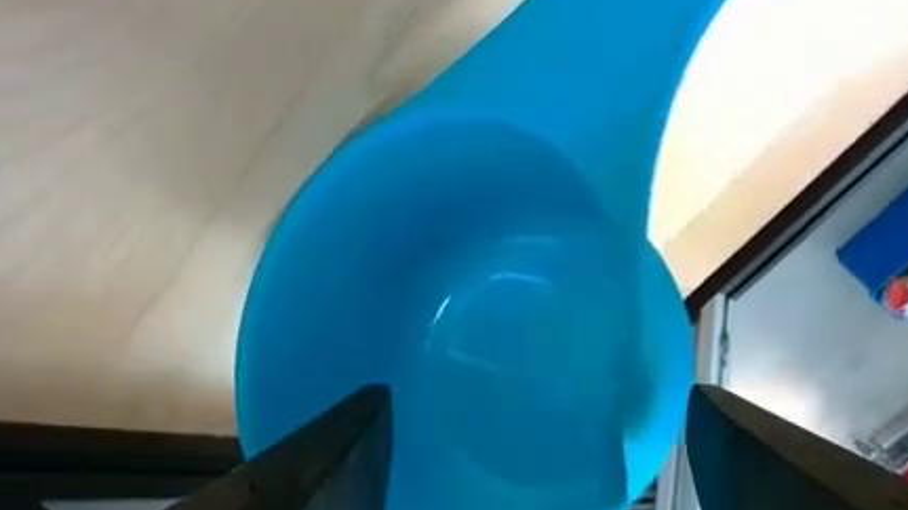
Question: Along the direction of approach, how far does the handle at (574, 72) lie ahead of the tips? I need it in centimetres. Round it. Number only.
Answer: 4

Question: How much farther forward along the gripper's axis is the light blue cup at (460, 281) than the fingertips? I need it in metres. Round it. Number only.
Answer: 0.03

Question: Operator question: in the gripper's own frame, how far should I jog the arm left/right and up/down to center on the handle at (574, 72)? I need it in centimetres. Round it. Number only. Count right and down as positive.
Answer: (1, -5)

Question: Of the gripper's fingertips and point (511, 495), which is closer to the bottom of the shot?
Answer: point (511, 495)

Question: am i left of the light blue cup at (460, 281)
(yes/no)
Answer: no

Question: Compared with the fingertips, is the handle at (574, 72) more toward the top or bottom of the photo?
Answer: top

